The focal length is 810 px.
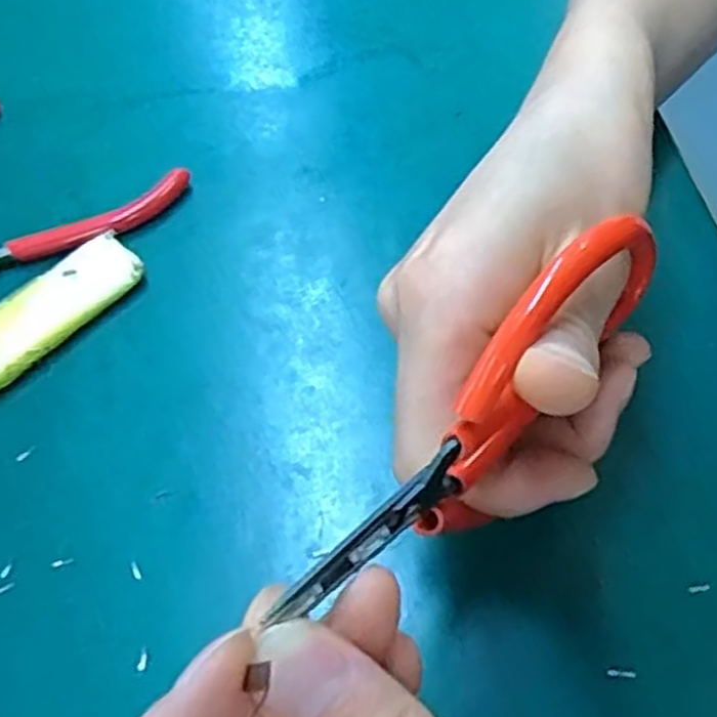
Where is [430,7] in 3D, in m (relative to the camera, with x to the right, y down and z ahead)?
(0.034, -0.169, 0.367)

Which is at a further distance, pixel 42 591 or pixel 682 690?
pixel 42 591

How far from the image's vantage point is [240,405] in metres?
0.278

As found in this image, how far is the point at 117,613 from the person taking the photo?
0.825 ft

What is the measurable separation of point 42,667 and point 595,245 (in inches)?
7.35

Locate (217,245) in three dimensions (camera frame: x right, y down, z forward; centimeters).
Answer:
(-5.1, -4.4, 31.0)

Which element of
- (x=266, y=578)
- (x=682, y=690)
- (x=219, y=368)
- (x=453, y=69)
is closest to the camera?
(x=682, y=690)

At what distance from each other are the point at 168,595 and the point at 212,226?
0.429ft

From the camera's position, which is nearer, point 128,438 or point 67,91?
point 128,438

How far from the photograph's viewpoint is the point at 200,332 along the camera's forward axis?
29.3cm

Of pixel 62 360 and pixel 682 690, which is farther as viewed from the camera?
pixel 62 360

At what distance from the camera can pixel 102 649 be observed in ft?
0.814

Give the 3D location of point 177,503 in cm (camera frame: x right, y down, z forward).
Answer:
(-5.2, 4.1, 26.4)

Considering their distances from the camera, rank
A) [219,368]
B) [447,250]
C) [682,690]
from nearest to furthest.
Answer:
[447,250]
[682,690]
[219,368]

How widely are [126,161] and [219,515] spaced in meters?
0.156

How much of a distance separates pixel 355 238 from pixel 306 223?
0.068 ft

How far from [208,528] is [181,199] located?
0.127 m

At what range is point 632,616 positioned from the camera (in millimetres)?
238

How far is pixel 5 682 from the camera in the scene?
247 mm

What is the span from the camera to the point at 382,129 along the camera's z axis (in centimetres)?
33.2

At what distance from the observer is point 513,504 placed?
195mm

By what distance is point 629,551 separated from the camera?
24.5cm
